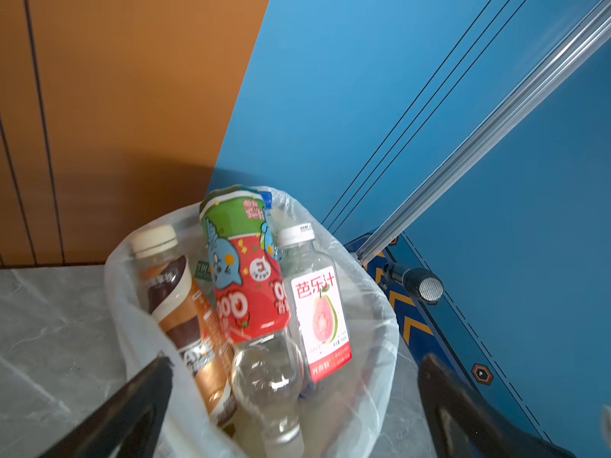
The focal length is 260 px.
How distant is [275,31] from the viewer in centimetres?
30.8

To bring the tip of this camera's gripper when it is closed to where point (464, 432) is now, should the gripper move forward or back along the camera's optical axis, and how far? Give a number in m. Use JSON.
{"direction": "back", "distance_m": 0.020}

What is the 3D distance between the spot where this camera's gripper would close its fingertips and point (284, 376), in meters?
0.133

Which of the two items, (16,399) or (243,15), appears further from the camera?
(16,399)

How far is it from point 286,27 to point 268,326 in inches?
12.58

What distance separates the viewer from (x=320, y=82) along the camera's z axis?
38.1 cm

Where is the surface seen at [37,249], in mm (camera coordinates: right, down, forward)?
(-433, 31, 399)

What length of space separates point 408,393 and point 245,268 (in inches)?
24.31

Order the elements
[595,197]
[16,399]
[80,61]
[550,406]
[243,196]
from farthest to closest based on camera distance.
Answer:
[550,406]
[595,197]
[16,399]
[80,61]
[243,196]

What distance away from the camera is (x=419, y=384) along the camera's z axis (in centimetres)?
9.8

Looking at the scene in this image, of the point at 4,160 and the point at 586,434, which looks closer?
the point at 4,160

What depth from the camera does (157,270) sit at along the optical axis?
7.90 inches

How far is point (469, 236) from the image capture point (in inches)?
26.71

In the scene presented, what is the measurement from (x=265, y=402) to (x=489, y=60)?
0.623 meters

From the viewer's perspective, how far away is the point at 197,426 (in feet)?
0.522

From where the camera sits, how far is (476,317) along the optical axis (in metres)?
0.664

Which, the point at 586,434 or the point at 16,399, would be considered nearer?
the point at 16,399

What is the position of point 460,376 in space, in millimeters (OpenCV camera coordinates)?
(397, 355, 687)

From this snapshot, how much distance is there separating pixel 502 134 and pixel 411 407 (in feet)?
2.070

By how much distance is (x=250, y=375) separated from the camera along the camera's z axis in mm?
205

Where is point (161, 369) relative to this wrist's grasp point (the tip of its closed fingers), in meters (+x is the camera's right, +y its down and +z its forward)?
(-0.045, -0.004, -0.008)

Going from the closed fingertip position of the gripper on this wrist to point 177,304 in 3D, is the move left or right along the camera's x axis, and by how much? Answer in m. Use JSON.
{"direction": "left", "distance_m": 0.098}

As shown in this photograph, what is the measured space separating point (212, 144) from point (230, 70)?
0.106m

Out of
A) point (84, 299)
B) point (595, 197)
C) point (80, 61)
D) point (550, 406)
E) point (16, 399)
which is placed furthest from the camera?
point (550, 406)

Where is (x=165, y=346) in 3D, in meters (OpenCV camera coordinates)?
(-0.097, 0.076, 0.175)

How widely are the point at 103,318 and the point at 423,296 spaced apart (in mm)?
499

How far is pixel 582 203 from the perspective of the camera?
0.527 metres
